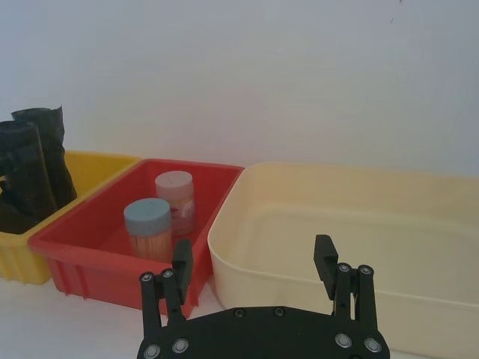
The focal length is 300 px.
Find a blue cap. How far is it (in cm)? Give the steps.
Pixel: (147, 216)
Endpoints: (125, 220), (169, 214)
Size in pixels = √((169 - 125)² + (220 - 214)²) = 44 px
Real size ≈ 4.6 cm
Distance from the camera = focal length × real size / size in pixels = 300 × 4.6 / 44 = 31.4 cm
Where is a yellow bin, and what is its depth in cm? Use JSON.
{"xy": [92, 170], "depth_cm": 52.3}
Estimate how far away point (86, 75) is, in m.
0.54
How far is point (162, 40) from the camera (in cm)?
48.7
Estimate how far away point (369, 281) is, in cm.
13.7
